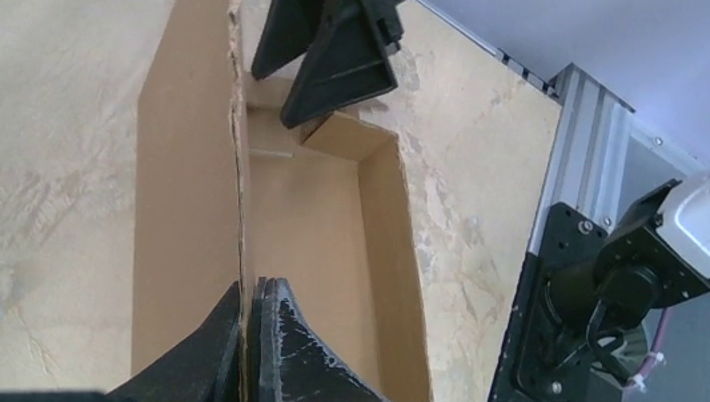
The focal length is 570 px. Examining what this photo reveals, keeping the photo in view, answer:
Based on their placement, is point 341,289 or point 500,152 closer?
point 341,289

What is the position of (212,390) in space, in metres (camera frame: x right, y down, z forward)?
(-0.020, 0.026, 0.077)

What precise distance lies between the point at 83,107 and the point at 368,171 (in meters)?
0.235

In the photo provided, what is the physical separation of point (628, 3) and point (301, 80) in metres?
0.423

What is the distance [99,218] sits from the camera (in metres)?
0.388

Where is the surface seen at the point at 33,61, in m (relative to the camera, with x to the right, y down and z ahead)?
(-0.244, -0.106, 0.406)

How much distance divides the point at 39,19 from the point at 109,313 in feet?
0.786

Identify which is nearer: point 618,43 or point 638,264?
point 638,264

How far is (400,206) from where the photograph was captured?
46.2 centimetres

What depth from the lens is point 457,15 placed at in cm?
69.7

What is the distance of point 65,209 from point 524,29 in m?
0.541

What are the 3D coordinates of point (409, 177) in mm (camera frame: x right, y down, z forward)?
(48, -22, 534)

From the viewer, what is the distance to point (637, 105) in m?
0.720

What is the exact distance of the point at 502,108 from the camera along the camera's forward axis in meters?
0.630

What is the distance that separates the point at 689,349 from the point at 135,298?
0.537 m

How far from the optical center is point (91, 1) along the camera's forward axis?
448mm

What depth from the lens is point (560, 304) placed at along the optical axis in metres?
0.518

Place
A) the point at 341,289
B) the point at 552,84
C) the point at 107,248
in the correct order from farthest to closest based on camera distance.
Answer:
the point at 552,84 > the point at 341,289 > the point at 107,248

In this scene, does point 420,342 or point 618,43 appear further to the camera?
point 618,43

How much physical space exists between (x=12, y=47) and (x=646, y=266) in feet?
1.627

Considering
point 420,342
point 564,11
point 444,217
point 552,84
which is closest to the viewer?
point 420,342

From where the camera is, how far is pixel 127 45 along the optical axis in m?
0.448

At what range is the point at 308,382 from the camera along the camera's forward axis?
0.082 m
